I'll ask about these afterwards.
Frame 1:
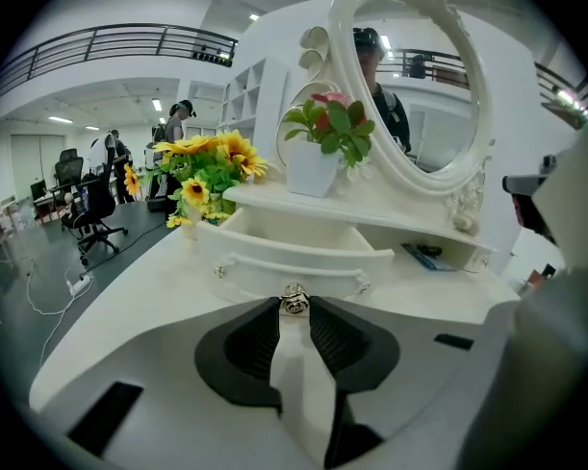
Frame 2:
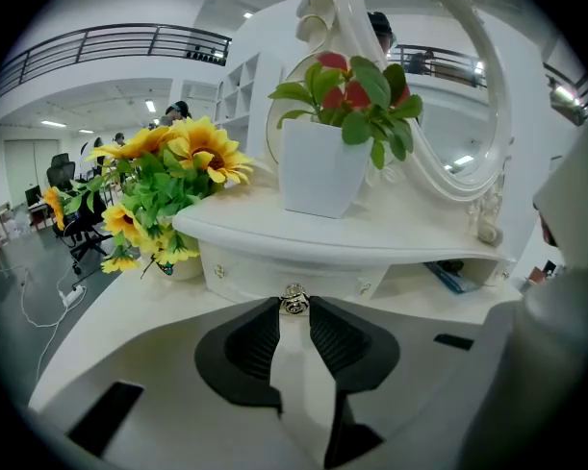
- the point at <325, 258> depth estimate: 8.6cm
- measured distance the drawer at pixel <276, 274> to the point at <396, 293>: 17.6cm
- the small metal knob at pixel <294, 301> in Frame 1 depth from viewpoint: 10.9cm
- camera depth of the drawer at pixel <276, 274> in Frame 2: 11.5cm
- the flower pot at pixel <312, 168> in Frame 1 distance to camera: 17.5cm
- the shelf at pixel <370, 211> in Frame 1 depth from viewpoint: 18.8cm
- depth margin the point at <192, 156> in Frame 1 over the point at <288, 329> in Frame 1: 2.2cm
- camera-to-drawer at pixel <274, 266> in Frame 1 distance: 10.7cm
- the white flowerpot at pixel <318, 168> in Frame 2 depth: 9.9cm
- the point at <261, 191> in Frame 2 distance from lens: 15.6cm
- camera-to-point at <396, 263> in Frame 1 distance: 25.2cm
